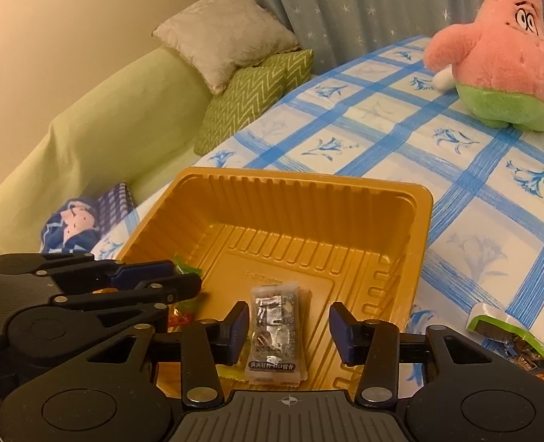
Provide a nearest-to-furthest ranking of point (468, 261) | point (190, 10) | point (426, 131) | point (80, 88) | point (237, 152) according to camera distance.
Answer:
point (468, 261) < point (426, 131) < point (237, 152) < point (190, 10) < point (80, 88)

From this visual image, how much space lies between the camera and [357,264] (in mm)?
256

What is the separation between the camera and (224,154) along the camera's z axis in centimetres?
45.5

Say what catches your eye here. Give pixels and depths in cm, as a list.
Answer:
- orange tray (421, 217): 18.9 cm
- silver snack packet (275, 334): 21.8 cm

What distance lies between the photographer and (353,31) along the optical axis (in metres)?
0.80

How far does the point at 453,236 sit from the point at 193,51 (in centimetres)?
108.8

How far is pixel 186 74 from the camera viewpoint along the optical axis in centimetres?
108.4

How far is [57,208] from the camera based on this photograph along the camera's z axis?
103.2cm

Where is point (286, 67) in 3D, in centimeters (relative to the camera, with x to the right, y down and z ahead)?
(4.3, -52.9, 92.8)

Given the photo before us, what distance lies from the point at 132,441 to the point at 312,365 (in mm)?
198

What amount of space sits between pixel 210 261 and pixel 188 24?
1069 mm

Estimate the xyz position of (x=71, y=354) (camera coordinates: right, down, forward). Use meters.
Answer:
(-0.080, 0.051, 0.089)

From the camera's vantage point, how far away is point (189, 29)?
95.5cm

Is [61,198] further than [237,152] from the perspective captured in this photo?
Yes

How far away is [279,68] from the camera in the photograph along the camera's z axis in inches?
33.49

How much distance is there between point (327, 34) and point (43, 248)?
4.446ft

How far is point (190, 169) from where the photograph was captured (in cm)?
33.7

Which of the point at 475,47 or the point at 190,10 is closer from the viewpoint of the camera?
the point at 475,47
